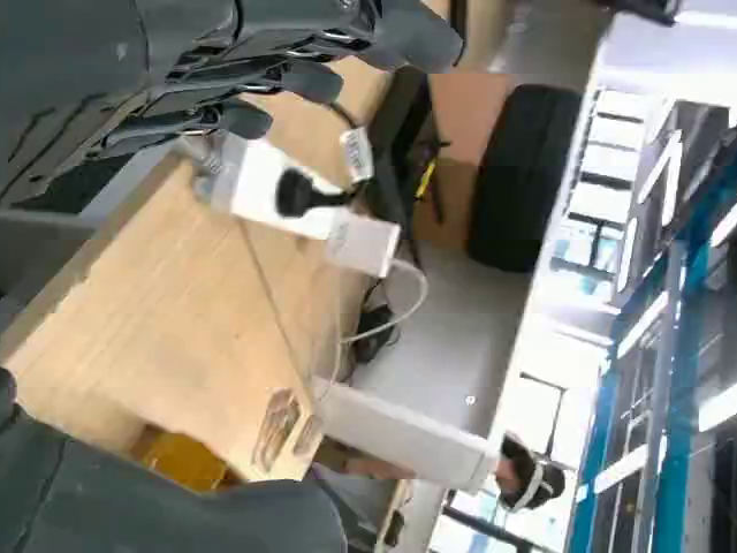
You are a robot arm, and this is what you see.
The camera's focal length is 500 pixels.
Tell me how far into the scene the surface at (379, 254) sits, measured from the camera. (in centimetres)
about 49.2 centimetres
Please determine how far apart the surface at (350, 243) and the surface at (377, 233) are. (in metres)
about 0.029 metres
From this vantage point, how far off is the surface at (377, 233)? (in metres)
about 0.495 metres
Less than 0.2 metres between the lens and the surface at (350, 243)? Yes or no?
no
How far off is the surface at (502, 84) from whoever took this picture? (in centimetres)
about 79.8 centimetres
